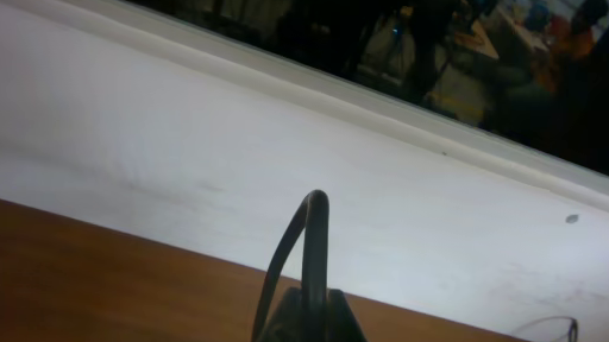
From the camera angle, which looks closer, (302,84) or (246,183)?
(302,84)

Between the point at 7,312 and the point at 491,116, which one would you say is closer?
the point at 7,312

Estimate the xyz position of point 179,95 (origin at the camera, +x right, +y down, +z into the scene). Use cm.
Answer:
(-16.0, -9.7, 50.4)

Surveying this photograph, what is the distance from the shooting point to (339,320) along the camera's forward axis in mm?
75

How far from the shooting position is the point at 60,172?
0.615m

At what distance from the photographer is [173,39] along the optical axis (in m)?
0.476

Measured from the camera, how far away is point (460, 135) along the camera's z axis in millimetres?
529

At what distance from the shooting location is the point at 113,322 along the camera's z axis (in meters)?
0.582

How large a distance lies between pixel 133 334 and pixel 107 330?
0.036 meters

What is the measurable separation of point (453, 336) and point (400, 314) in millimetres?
118

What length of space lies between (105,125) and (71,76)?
7.4cm

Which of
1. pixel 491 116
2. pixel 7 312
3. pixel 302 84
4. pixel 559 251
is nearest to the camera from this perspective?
pixel 302 84

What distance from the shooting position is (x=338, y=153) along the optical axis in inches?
21.06

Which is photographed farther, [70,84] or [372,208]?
[372,208]

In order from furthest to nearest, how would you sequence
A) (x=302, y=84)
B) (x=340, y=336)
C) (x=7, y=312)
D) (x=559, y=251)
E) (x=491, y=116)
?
(x=491, y=116) → (x=559, y=251) → (x=7, y=312) → (x=302, y=84) → (x=340, y=336)

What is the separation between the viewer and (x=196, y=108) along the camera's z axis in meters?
0.514

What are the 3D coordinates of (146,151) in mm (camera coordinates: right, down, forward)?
(-228, -28, 570)

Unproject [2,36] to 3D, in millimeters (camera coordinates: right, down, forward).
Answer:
(-361, -162, 477)

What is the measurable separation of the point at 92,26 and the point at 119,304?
40.2cm

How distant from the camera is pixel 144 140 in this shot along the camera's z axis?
21.94 inches

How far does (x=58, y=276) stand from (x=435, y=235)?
23.43 inches

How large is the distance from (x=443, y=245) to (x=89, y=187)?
0.582m

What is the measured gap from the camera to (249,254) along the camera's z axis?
70.2cm
